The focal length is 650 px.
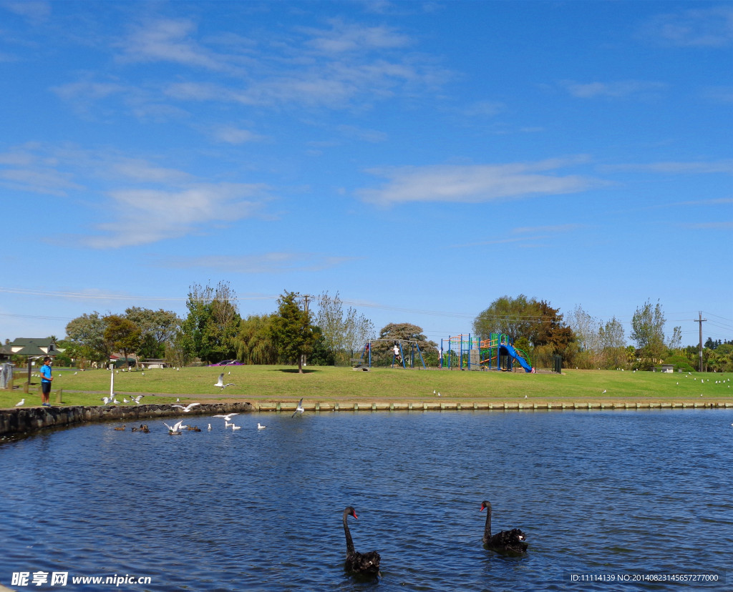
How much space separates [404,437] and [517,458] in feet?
26.2

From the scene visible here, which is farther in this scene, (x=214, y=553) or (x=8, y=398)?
(x=8, y=398)

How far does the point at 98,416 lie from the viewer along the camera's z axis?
132ft

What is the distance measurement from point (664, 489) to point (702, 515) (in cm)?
386

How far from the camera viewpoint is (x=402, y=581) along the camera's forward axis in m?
13.8

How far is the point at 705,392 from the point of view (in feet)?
241

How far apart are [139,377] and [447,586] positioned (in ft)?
192

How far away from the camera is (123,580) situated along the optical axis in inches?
519

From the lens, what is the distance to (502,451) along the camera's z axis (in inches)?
1240

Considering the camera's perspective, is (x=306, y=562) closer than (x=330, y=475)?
Yes

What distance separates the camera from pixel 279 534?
17141mm

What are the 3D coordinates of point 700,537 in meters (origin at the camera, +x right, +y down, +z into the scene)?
(8.91, 6.45, 17.34)

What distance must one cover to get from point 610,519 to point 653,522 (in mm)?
1153

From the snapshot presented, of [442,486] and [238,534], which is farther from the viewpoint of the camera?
[442,486]

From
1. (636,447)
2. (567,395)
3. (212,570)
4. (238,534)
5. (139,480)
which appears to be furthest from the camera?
(567,395)

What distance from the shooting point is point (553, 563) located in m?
15.1

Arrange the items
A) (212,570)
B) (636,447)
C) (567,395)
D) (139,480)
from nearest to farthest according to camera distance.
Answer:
(212,570)
(139,480)
(636,447)
(567,395)

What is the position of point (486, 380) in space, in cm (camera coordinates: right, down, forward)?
(1307, 924, 7081)

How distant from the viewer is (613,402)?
59.0 m

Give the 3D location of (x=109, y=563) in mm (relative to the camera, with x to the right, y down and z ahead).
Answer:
(-5597, 5847, 14172)

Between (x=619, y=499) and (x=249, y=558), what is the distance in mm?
12960

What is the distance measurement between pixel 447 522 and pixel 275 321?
54409mm

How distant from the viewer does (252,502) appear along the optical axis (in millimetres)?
20484
